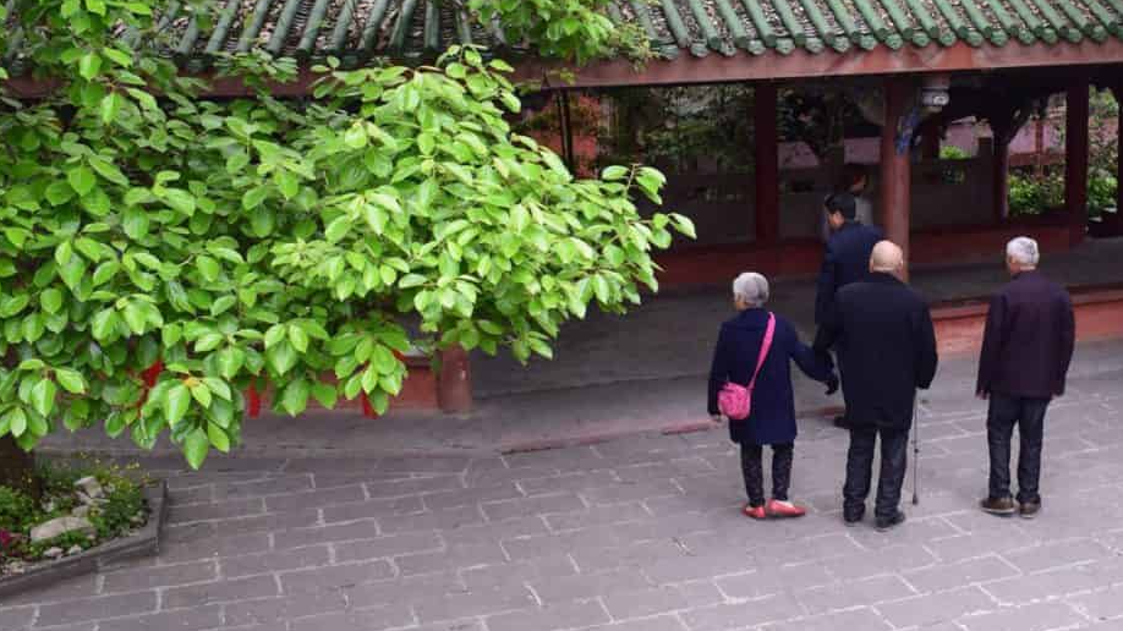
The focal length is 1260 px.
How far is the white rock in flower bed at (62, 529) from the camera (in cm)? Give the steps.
Edges: (29, 537), (91, 521)
Real size ≈ 32.4 cm
Size in pixels = sqrt((91 - 29)^2 + (537 - 521)^2) = 64 px
Depth = focal length * real size / size in pixels = 1260 * 32.4 / 64 = 637.9 cm
